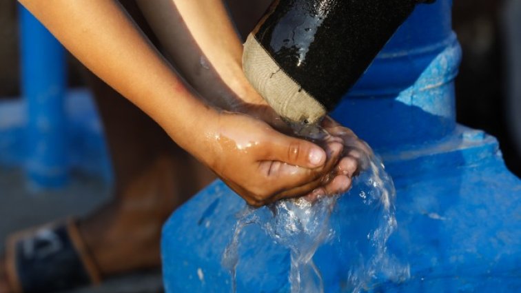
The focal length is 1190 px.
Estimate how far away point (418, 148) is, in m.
0.974
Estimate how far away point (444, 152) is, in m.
0.969
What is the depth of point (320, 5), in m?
0.819
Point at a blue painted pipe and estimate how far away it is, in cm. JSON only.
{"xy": [43, 103], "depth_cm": 175.9}
